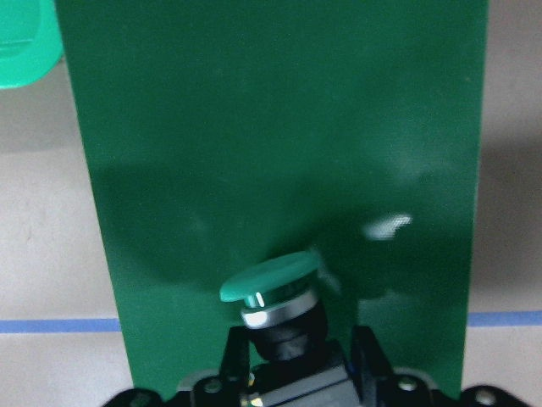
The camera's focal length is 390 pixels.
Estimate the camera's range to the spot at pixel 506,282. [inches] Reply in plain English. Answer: The spot at pixel 506,282 has a depth from the camera of 9.1 inches.
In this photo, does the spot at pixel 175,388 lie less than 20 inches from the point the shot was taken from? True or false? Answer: true
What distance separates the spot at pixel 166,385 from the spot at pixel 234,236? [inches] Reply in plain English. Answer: The direct distance between the spot at pixel 166,385 and the spot at pixel 234,236 works out to 3.2 inches.
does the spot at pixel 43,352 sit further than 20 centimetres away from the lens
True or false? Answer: true
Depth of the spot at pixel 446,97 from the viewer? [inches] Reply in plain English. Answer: The spot at pixel 446,97 has a depth from the camera of 5.3 inches.
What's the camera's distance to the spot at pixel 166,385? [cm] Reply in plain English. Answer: The spot at pixel 166,385 lies at roughly 18.0 centimetres from the camera.
